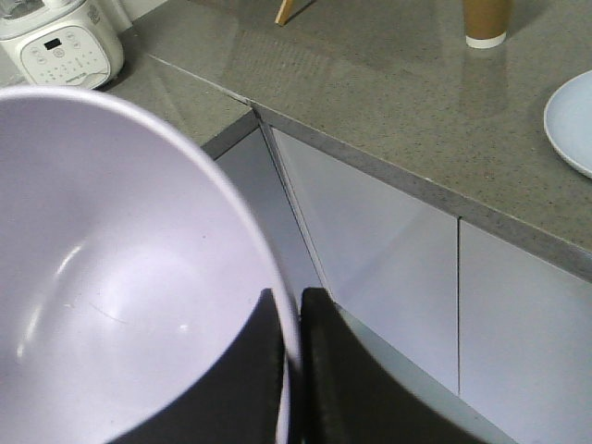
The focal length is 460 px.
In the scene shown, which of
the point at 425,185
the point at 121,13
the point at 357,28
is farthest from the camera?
the point at 121,13

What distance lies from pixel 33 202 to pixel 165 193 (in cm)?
4.2

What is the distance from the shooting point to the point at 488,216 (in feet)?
1.718

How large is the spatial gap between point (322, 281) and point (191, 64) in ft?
2.139

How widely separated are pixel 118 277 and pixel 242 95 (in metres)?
0.684

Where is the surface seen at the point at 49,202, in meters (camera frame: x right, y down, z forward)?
(-0.081, -0.004, 0.147)

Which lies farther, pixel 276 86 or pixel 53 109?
pixel 276 86

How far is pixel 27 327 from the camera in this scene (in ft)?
0.507

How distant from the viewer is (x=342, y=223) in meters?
0.872

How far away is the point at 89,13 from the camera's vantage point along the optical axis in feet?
2.877

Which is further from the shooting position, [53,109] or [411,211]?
[411,211]

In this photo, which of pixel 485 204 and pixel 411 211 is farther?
pixel 411 211

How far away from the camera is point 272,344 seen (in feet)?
0.284

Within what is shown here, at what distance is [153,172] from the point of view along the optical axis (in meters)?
0.140

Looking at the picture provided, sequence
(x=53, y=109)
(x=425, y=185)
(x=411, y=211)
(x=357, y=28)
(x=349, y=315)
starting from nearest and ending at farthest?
(x=53, y=109), (x=425, y=185), (x=411, y=211), (x=357, y=28), (x=349, y=315)

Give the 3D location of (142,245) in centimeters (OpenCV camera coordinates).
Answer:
(-5.4, 1.1, 15.7)

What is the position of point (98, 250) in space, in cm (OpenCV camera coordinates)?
(-7.0, 1.2, 15.9)

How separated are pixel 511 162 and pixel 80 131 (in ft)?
1.713

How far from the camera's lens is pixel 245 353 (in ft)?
0.273

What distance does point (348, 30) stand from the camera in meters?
0.861

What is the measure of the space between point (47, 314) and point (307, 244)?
0.975 meters

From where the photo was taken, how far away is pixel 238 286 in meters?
0.142

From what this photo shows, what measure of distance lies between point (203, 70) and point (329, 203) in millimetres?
368
